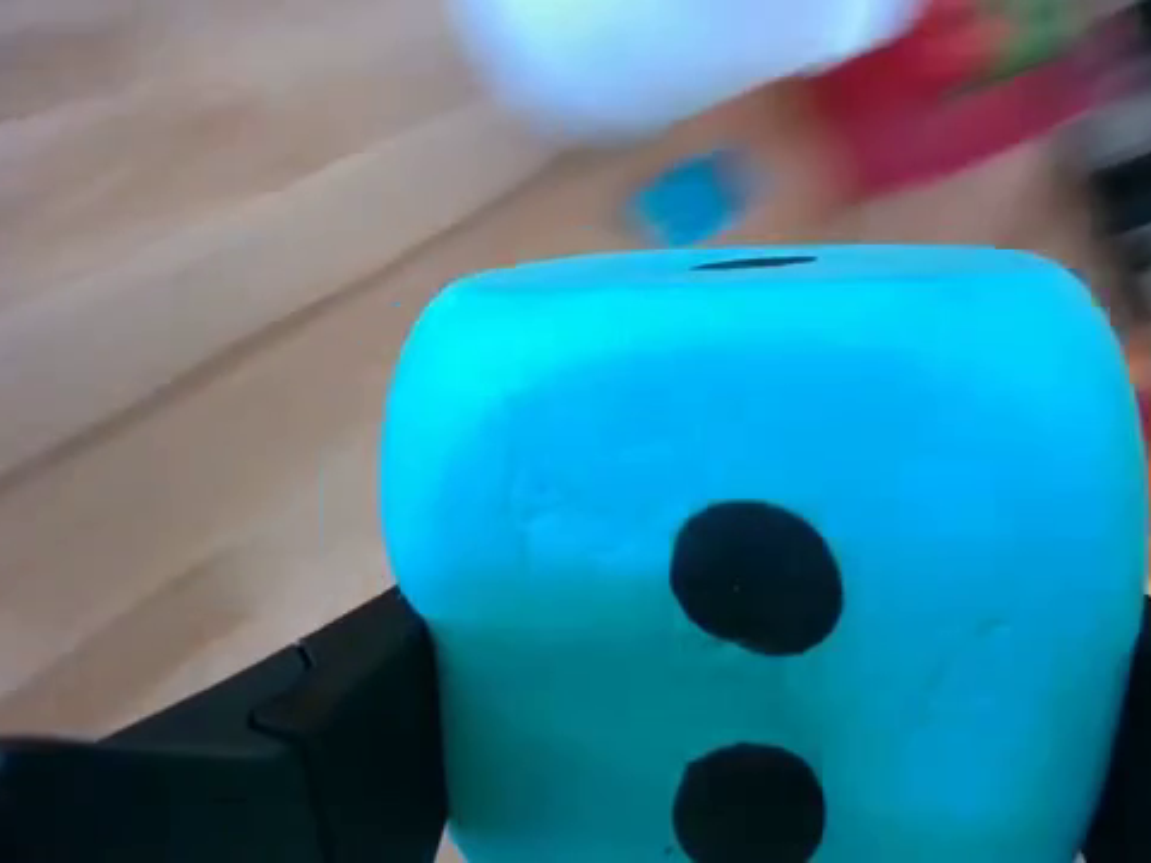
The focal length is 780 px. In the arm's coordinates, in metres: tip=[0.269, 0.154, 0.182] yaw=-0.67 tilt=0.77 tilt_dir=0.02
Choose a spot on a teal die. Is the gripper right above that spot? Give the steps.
Teal die: at (758, 564)
Spot straight below the gripper: (747, 574)
Error right in the picture ≈ -0.026 m
Error up in the picture ≈ 0.004 m
Picture right, in the arm's axes = (cos(yaw), sin(yaw)) = (cos(-0.67), sin(-0.67)) = (0.784, -0.621)
Picture up, in the arm's axes = (-sin(yaw), cos(yaw)) = (0.621, 0.784)
Move = error right * picture right + error up * picture up = -0.026 * (0.784, -0.621) + 0.004 * (0.621, 0.784) = (-0.018, 0.019) m
Goal = tip + move = (0.269, 0.154) + (-0.018, 0.019) = (0.251, 0.173) m
Length of the move = sqrt((-0.018)^2 + 0.019^2) = 0.026 m
Lined up (within 0.02 m)? 0.026 >= 0.02, so no
